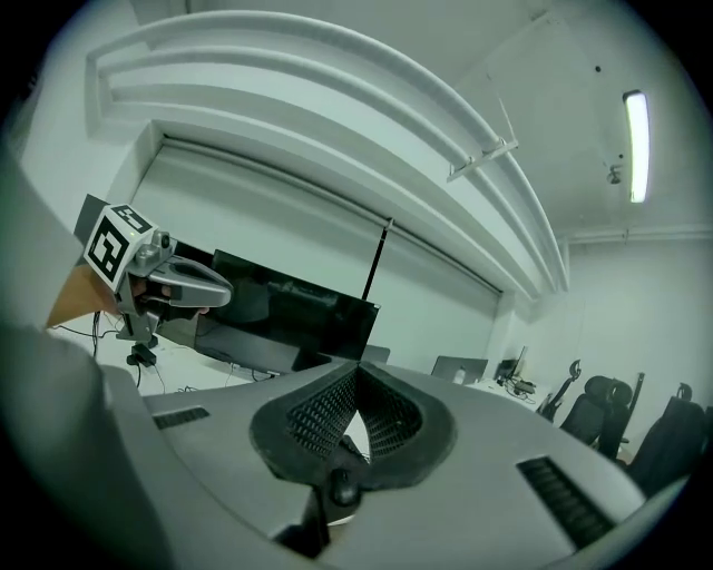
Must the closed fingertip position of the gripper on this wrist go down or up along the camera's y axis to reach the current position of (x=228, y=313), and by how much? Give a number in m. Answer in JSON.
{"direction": "down", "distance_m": 0.055}

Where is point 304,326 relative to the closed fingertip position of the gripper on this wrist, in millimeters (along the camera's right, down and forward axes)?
(-180, 107, 466)

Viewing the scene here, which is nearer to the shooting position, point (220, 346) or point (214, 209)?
point (220, 346)

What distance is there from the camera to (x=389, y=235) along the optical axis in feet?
3.899

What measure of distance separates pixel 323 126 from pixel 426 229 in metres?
0.913

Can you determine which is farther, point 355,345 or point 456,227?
point 456,227

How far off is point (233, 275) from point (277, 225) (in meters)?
0.550

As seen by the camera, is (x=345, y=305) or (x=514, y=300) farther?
(x=514, y=300)

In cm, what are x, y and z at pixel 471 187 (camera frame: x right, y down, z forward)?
(87.4, -72.1, 104.8)

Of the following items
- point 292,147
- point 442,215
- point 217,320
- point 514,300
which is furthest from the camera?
point 514,300

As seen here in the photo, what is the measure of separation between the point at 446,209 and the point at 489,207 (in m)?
0.480

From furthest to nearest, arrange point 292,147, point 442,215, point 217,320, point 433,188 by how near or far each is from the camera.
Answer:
point 442,215, point 433,188, point 292,147, point 217,320

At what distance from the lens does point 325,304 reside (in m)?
0.592

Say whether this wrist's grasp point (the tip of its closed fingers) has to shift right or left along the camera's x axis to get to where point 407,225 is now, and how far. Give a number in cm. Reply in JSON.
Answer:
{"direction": "right", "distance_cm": 36.3}

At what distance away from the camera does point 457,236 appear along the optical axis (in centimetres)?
114.8

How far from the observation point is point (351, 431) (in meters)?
0.492

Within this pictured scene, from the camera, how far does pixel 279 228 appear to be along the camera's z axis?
93.3 centimetres

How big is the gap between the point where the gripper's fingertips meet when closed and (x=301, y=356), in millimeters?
554

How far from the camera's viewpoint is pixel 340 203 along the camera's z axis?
1.036 meters

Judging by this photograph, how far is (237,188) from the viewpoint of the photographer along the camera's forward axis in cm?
83.2

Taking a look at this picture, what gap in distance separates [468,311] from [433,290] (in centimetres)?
57.1

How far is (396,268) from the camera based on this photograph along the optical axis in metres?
1.211

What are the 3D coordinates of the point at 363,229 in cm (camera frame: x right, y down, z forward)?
(4.3, -35.4, 112.1)

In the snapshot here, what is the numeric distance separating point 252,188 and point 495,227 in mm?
1846

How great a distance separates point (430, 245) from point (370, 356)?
97.6cm

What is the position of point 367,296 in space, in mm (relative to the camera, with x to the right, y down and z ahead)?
(65, 102, 1132)

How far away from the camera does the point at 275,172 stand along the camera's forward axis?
866mm
